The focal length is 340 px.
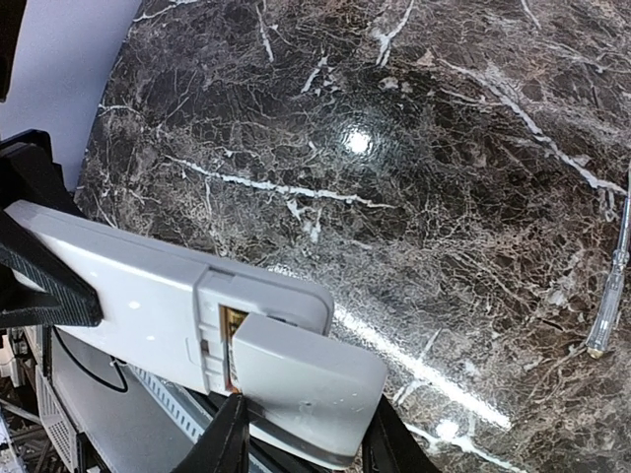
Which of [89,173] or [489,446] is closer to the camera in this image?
[489,446]

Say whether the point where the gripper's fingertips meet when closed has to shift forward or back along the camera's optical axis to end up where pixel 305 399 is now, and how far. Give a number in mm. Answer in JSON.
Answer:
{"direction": "back", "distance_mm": 18}

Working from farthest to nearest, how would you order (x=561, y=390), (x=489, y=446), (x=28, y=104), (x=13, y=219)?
(x=28, y=104), (x=489, y=446), (x=561, y=390), (x=13, y=219)

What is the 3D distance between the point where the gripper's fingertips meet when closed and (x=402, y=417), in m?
0.190

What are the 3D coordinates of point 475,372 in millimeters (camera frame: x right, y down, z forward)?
(124, 99, 212)

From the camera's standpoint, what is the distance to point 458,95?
0.707ft

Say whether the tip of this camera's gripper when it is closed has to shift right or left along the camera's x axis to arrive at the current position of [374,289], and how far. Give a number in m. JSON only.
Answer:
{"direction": "right", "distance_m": 0.051}

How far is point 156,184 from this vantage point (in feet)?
1.270

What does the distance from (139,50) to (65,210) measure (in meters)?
0.451

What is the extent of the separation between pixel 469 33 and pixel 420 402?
0.289m

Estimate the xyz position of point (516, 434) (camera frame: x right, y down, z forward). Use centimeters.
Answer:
(16.0, 15.0, 19.3)

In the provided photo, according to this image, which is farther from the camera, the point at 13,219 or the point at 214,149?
the point at 214,149

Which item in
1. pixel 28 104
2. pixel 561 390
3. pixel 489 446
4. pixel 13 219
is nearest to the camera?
pixel 13 219

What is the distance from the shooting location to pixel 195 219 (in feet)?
1.146

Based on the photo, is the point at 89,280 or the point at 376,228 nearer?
the point at 89,280

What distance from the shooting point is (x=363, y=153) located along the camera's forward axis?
0.836ft

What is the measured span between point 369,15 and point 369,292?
23.4 centimetres

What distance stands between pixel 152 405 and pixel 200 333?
16.69 inches

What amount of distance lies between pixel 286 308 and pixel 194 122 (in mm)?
329

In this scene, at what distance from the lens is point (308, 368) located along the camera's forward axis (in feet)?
0.230

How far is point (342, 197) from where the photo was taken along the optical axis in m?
0.264

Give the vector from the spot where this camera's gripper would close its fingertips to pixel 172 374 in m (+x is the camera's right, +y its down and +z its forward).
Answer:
(-0.048, -0.003, 0.014)

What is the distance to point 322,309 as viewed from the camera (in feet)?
0.275

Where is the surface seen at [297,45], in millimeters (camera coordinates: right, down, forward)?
(-8, -180, 283)

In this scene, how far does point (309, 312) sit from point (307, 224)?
201 mm

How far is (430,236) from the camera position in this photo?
0.756 ft

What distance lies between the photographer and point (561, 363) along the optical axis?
180 mm
